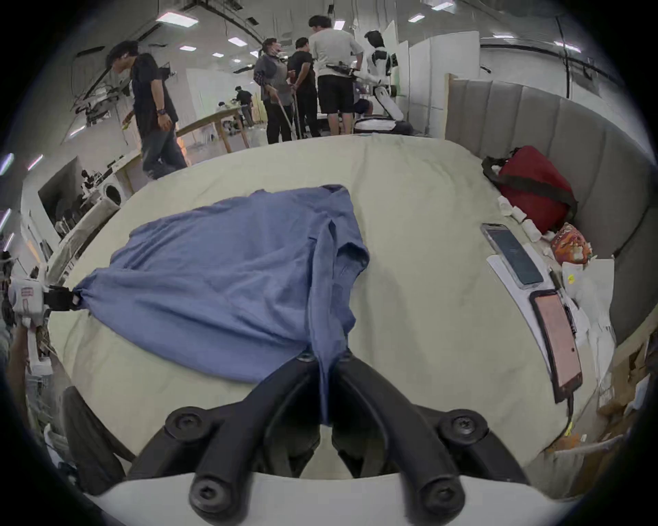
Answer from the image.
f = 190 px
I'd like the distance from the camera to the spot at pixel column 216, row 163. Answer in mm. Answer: Approx. 761 millimetres
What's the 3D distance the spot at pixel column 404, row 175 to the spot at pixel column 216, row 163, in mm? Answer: Approx. 850 millimetres
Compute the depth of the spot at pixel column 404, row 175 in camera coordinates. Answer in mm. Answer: Approx. 422 millimetres
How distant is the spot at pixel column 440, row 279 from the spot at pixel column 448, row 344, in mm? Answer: Approx. 84 millimetres
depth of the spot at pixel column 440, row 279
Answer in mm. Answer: Approx. 217 millimetres
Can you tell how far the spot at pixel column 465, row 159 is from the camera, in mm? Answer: Approx. 523 millimetres
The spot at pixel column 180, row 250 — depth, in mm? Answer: Approx. 282 millimetres
